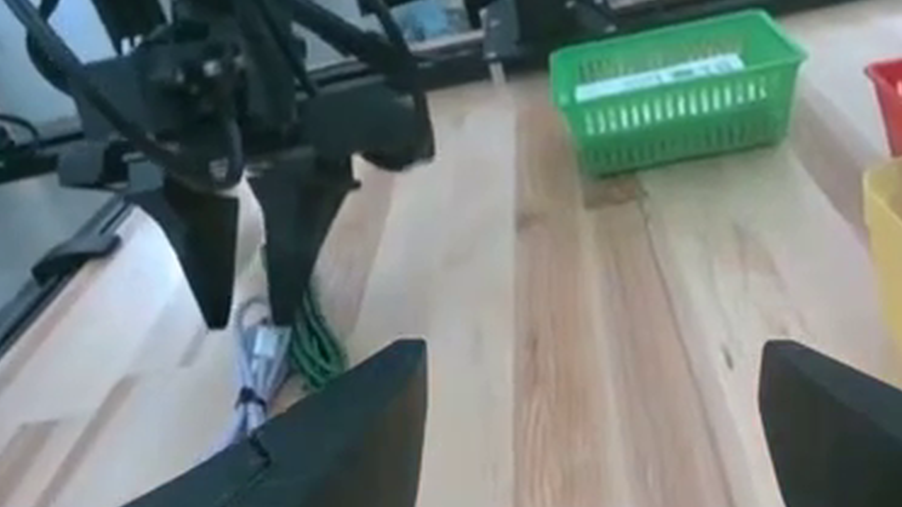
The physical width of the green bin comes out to 14.0 centimetres.
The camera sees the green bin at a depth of 47.1 centimetres.
